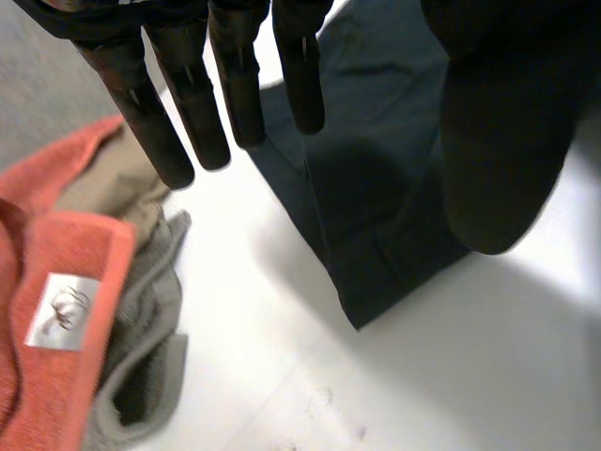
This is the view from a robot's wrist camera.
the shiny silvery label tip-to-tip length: 50 millimetres
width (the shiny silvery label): 33 millimetres
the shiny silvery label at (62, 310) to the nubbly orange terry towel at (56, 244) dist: 55 millimetres
